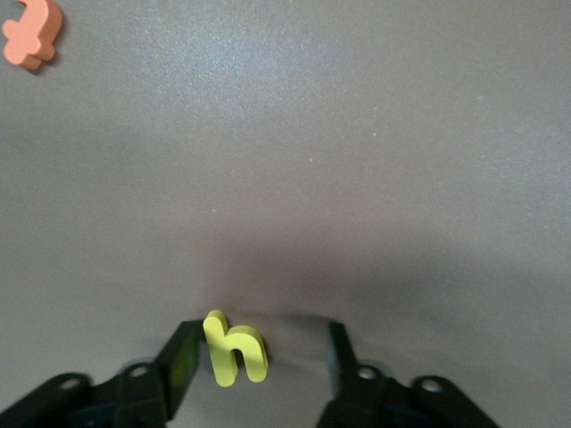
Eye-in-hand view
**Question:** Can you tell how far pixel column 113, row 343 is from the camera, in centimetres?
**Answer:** 16 centimetres

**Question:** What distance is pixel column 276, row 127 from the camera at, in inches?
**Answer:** 6 inches

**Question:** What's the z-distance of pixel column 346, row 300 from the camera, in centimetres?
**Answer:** 15 centimetres

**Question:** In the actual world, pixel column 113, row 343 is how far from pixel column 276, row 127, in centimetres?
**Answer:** 13 centimetres

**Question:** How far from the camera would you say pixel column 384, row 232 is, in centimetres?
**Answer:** 15 centimetres

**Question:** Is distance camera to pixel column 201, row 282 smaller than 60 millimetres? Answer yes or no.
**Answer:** No

